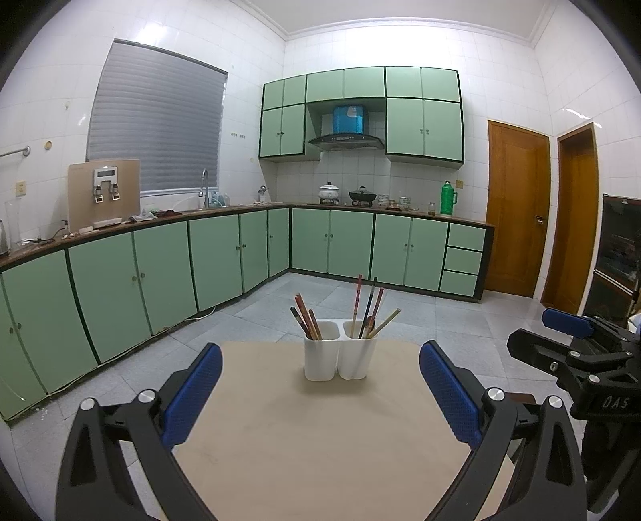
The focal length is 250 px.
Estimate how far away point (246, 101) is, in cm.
227.5
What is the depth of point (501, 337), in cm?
148.4
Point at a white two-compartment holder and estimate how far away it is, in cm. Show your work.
Pixel: (341, 351)
Edges: (304, 349), (373, 349)
Size in the image = 373 - 304 = 69 px
Physical size ≈ 14.1 cm
Distance = focal length · physical size / size in the image = 250 · 14.1 / 69 = 51.1 cm
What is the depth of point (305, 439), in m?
0.353
